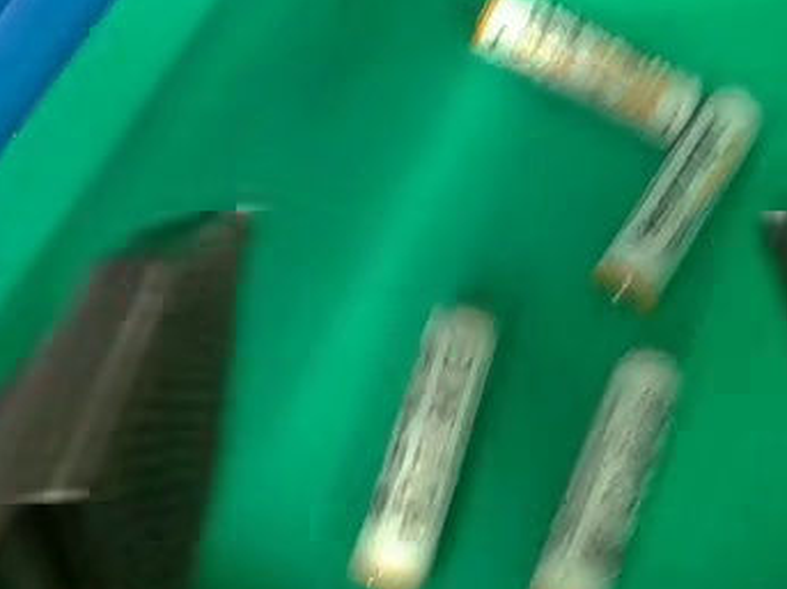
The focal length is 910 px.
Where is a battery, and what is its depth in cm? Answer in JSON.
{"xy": [391, 558], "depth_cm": 18.5}
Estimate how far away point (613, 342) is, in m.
0.208
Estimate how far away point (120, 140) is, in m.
0.117
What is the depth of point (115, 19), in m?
0.122
